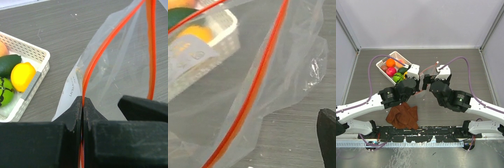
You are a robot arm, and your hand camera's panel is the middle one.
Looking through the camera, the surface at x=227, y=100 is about 46.4 cm away.
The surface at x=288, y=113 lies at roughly 44.0 cm from the camera.
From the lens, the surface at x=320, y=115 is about 14.6 cm away.
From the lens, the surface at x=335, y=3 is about 51.2 cm away.
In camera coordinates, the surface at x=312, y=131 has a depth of 42.4 cm.
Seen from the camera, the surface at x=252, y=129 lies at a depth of 42.9 cm.
